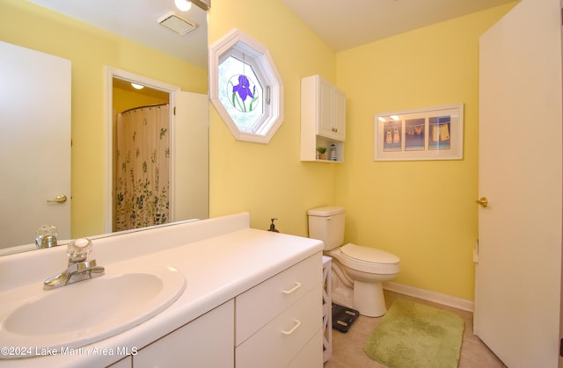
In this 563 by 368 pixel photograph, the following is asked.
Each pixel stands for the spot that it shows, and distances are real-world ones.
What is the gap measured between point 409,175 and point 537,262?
46.1 inches

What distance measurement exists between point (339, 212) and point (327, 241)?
30 cm

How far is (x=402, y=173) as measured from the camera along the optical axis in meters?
2.37

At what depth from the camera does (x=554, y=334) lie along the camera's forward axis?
1204 mm

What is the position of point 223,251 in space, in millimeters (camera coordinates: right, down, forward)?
(-255, 295, 1071)

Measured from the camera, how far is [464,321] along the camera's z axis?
6.34 feet

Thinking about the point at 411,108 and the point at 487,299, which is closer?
the point at 487,299

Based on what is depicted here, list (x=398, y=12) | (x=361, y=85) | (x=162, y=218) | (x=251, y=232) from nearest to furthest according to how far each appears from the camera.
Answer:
(x=162, y=218), (x=251, y=232), (x=398, y=12), (x=361, y=85)

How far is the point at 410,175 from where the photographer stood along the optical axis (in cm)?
233

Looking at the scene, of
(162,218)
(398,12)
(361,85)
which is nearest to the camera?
(162,218)

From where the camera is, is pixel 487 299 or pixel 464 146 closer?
pixel 487 299

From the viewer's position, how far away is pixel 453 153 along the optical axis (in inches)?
84.3

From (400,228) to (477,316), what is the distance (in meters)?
0.86

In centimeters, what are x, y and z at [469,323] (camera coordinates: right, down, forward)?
(145, 108, 190)

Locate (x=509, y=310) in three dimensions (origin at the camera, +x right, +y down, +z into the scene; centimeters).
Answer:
(134, 74, 145)

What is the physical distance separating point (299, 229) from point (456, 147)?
60.5 inches

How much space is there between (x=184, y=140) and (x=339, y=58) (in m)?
2.14

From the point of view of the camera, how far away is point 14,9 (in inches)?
30.5

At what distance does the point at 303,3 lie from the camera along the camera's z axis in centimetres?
191

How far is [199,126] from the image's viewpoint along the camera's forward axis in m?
1.36

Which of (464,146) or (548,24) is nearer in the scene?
(548,24)

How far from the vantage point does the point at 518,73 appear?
138 cm

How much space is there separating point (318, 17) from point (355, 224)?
6.51 feet
